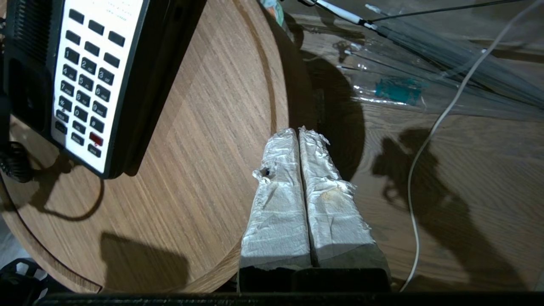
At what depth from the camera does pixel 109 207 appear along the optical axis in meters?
0.300

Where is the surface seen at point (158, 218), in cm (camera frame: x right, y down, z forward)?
(-11.7, 6.3, 28.0)

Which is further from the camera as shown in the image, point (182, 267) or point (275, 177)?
point (182, 267)

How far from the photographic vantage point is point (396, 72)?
606 mm

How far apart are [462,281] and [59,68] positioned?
1003mm

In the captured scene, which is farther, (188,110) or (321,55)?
(321,55)

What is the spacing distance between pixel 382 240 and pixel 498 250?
29.0 centimetres

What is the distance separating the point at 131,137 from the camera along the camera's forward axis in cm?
25.3

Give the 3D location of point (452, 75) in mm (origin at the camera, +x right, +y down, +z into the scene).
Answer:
(371, -169, 552)

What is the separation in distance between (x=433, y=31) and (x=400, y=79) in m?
0.118

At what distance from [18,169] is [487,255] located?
3.291ft

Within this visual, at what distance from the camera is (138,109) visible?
0.796 feet

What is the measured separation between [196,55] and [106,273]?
268 millimetres

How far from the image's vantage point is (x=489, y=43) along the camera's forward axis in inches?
21.71

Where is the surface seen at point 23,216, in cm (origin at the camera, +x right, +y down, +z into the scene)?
(-32.0, 7.6, 34.7)

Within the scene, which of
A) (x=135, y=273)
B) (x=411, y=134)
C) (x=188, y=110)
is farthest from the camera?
(x=411, y=134)

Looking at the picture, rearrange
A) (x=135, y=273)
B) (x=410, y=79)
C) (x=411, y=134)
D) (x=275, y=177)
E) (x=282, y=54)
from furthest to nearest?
(x=411, y=134) → (x=410, y=79) → (x=135, y=273) → (x=282, y=54) → (x=275, y=177)

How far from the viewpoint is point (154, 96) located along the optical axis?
253 millimetres

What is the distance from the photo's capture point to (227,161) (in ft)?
0.808

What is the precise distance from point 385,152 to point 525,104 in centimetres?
31.4

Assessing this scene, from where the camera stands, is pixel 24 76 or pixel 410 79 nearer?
pixel 24 76

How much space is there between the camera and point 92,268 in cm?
32.0

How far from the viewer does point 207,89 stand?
244 millimetres
